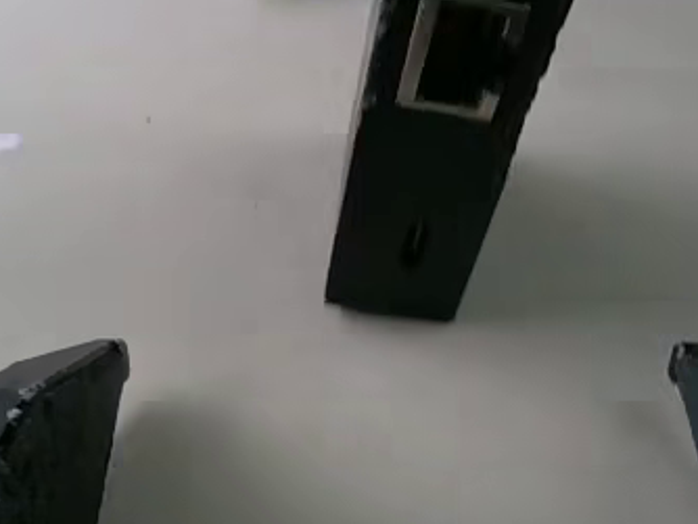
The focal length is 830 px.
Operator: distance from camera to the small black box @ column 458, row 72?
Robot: It's about 4 inches away.
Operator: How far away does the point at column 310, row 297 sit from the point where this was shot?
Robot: It's 5 inches away.
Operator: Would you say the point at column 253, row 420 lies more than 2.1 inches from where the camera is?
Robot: Yes.
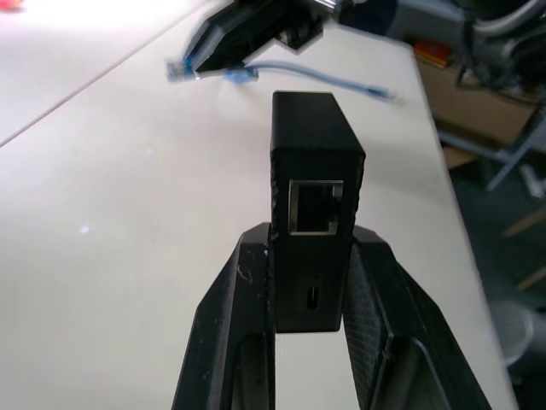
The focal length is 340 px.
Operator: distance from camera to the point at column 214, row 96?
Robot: It's about 15 inches away.
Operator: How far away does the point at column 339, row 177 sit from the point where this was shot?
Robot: It's 3 inches away.
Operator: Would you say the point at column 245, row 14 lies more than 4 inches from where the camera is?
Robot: Yes.
